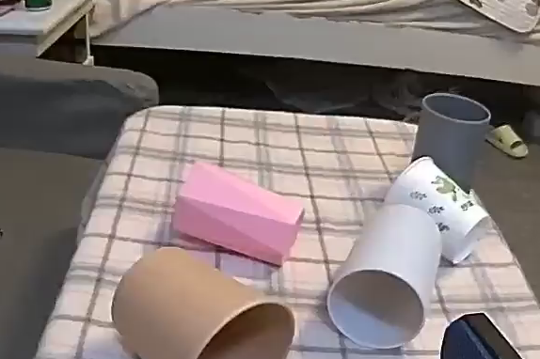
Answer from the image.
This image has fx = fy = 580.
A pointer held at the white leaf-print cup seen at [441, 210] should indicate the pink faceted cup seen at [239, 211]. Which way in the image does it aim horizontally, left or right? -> left
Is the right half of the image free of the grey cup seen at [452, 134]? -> no
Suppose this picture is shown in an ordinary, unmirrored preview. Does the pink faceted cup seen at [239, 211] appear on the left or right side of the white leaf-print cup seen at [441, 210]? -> left
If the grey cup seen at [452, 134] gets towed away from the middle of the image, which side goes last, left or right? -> left
